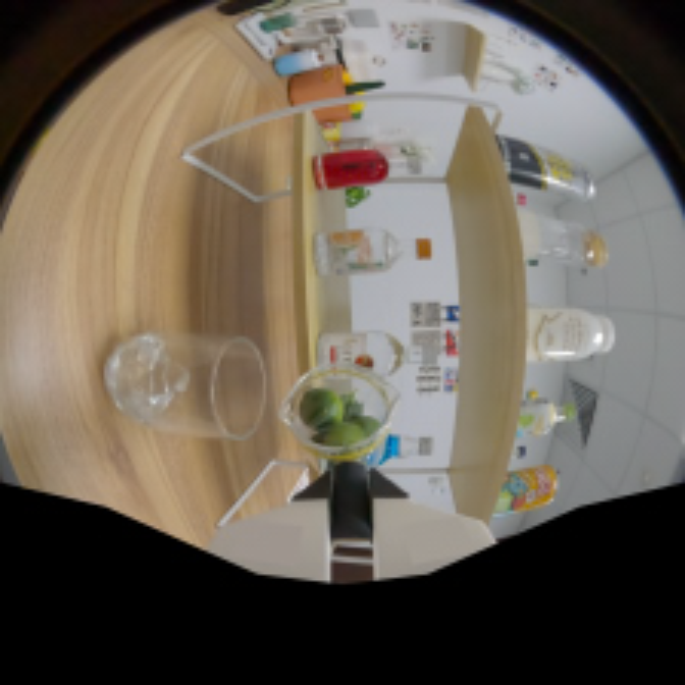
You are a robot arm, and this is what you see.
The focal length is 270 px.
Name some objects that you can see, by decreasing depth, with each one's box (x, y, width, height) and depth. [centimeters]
- wooden shelf: [291, 113, 61, 260]; 24.1 cm
- clear glass bottle: [318, 330, 89, 46]; 20.9 cm
- wooden shelf: [446, 107, 80, 416]; 20.7 cm
- clear glass bottle: [312, 229, 119, 46]; 20.3 cm
- red liquid bottle: [312, 150, 76, 40]; 20.2 cm
- colorful can: [495, 465, 65, 52]; 20.1 cm
- clear drinking glass: [104, 333, 162, 107]; 12.4 cm

